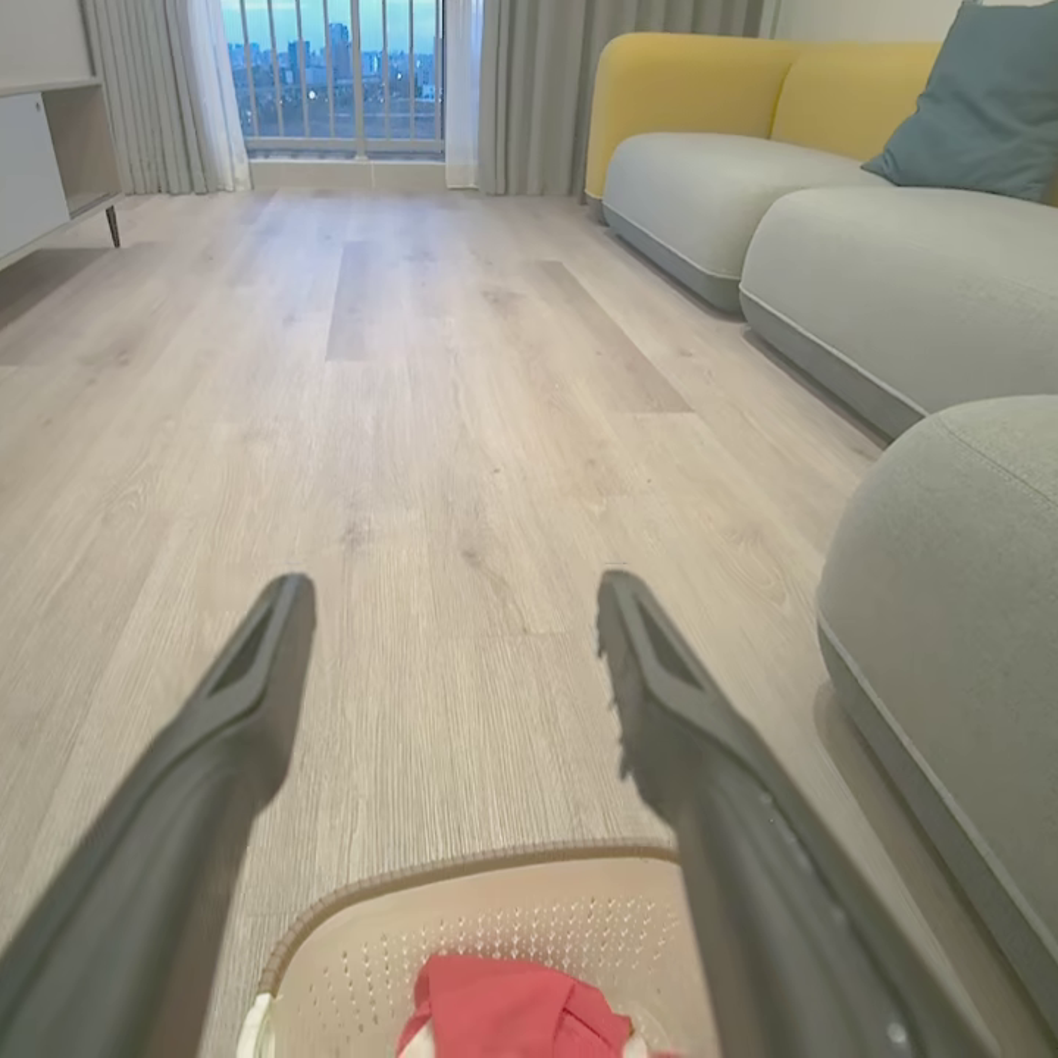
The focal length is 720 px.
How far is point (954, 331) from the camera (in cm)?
107.7
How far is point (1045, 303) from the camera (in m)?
0.937
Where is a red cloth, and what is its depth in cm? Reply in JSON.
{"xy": [504, 1008], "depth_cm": 43.7}
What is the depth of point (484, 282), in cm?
211.8
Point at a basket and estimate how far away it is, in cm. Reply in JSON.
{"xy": [570, 908], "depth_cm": 46.7}
